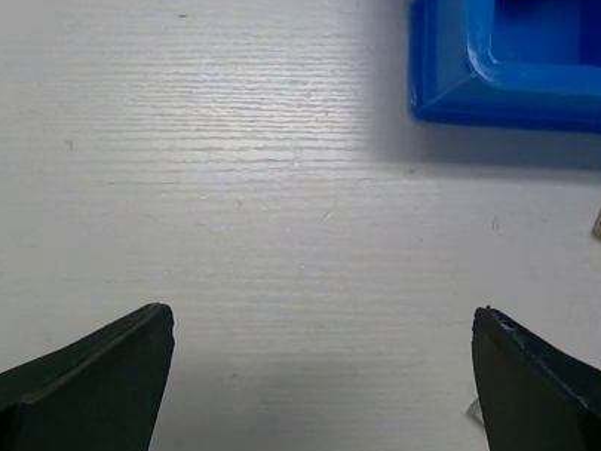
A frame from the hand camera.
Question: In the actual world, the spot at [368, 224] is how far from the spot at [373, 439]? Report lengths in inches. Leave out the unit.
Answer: 4.0

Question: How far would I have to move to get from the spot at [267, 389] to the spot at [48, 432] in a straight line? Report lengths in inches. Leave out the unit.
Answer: 7.1

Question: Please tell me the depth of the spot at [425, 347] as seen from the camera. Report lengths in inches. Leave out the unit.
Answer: 10.7

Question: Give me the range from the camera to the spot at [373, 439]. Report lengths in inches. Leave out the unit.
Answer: 10.6

